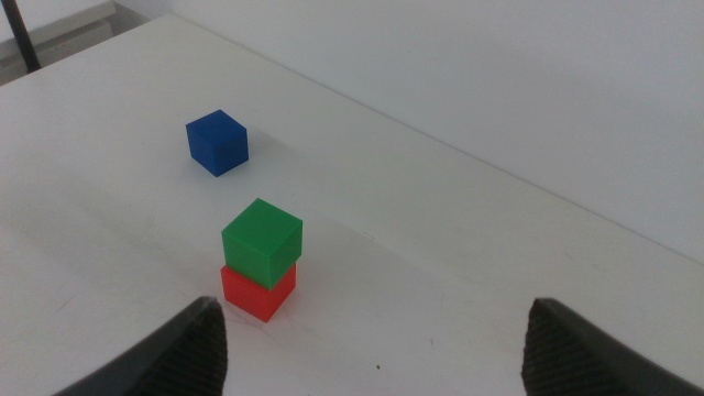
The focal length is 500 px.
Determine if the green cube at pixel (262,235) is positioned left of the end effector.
yep

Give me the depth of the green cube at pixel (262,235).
approximately 429 mm

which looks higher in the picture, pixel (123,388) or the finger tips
the finger tips

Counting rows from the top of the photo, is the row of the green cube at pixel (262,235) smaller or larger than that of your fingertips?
smaller

